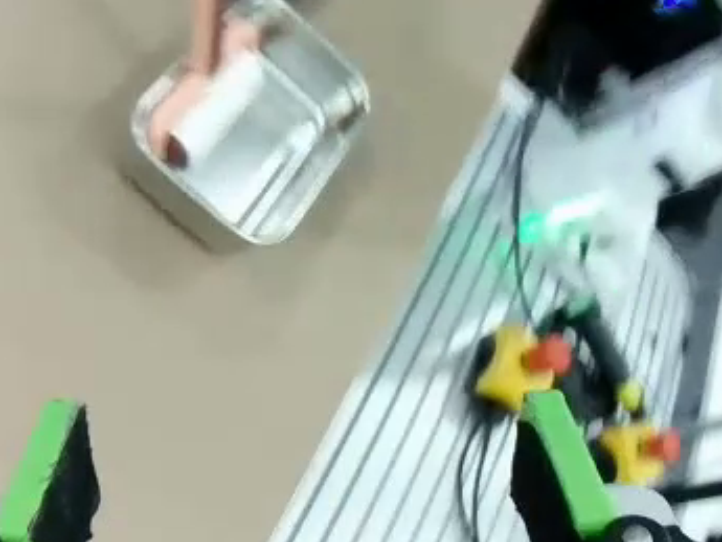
Point x=122, y=329 appears at a camera distance of 18.1 inches.
The real-world distance between the pan at x=256, y=120 and point x=505, y=294 is approximately 17.1 inches.
The estimated depth of the pan at x=256, y=120 from the camera is 22.2 inches.
In this image, the depth of point x=28, y=128 is roughly 17.9 inches.
